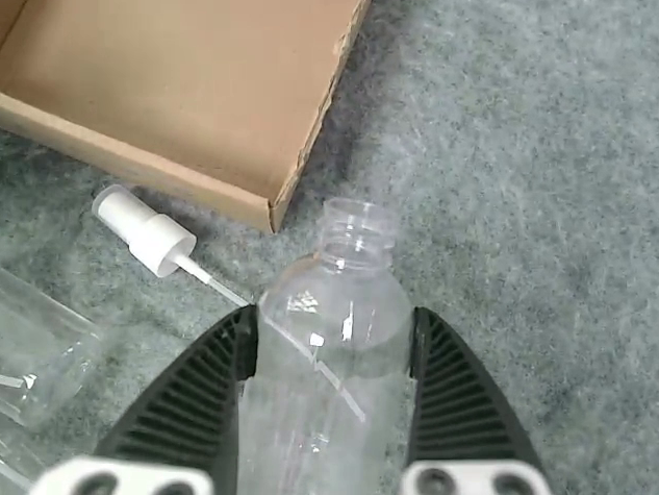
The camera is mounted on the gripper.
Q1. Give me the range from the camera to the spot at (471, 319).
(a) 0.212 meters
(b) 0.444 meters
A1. a

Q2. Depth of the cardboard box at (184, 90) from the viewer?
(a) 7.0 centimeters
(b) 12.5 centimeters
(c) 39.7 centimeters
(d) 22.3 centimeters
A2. d

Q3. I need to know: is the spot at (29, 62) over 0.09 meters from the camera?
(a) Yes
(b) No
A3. a

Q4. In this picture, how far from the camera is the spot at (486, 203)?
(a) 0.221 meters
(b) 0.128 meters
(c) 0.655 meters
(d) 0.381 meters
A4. a

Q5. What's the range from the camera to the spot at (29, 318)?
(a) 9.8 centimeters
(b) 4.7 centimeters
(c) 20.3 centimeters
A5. c

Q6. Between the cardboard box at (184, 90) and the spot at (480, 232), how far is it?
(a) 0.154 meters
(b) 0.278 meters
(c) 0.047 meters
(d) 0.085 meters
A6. a

